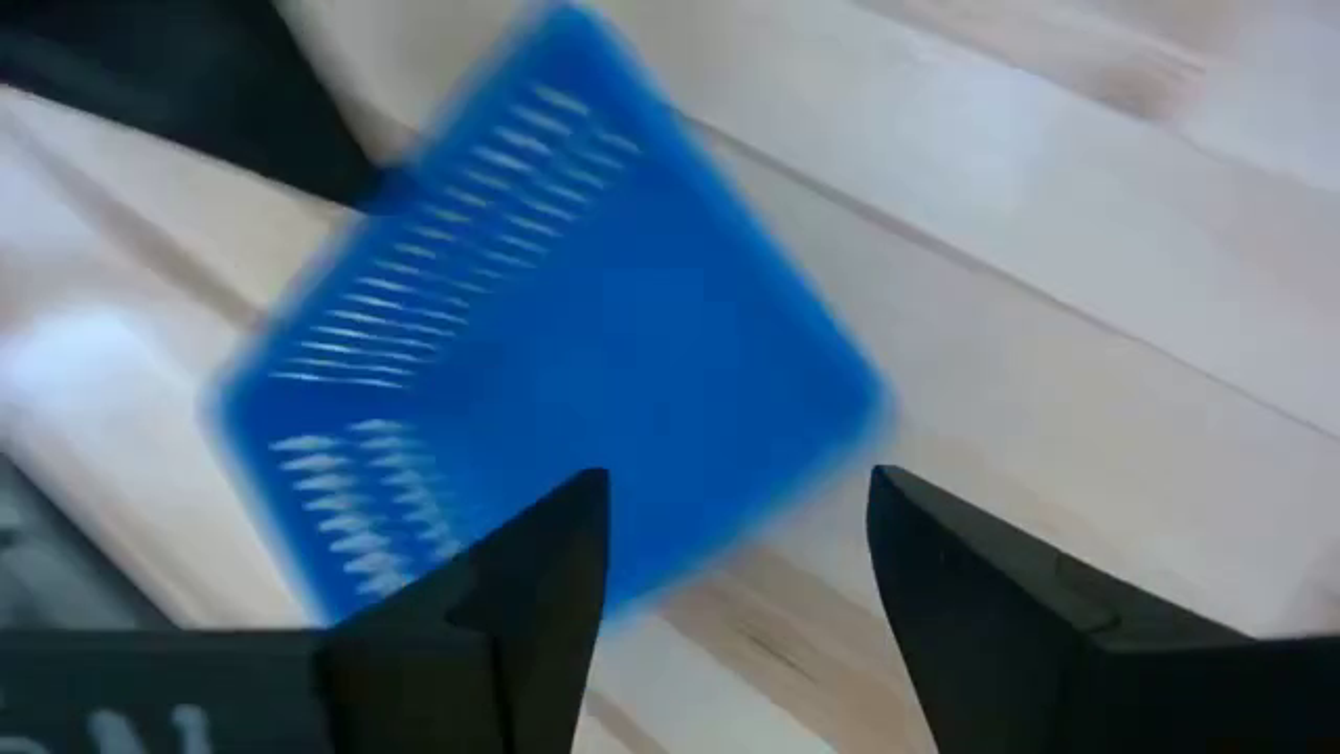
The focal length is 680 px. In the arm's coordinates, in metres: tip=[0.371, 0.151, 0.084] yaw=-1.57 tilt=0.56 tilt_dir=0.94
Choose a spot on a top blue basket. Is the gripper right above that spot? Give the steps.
Top blue basket: pixel (555, 323)
Where the gripper would land: (859, 434)
Error right in the image ≈ -0.098 m
Error up in the image ≈ 0.032 m
Image right, in the arm's axes = (cos(yaw), sin(yaw)) = (cos(-1.57), sin(-1.57)) = (0.001, -1.000)
Image up, in the arm's axes = (-sin(yaw), cos(yaw)) = (1.000, 0.001)
Move = error right × image right + error up × image up = -0.098 × (0.001, -1.000) + 0.032 × (1.000, 0.001) = (0.032, 0.098) m
Target = tip + move = (0.371, 0.151) + (0.032, 0.098) = (0.403, 0.249) m
Distance to move = √(0.032² + 0.098²) = 0.103 m
Lined up (within 0.02 m)? 0.103 ≥ 0.02, so no
